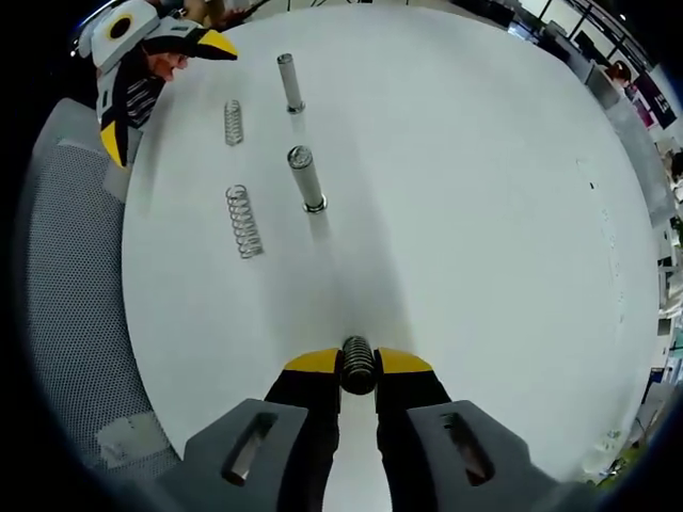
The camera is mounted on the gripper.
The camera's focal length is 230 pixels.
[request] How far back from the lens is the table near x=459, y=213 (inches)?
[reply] 5.9
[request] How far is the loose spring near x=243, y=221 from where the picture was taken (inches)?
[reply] 5.7
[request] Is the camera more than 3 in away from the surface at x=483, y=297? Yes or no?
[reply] Yes.
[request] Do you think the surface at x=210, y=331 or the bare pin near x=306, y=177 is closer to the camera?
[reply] bare pin near x=306, y=177
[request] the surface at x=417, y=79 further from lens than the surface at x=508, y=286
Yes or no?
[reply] Yes.
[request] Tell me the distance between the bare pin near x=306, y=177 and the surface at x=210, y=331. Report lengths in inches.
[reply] 4.8
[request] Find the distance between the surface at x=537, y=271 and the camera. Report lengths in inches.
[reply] 5.6
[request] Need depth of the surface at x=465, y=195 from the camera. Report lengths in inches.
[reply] 6.0
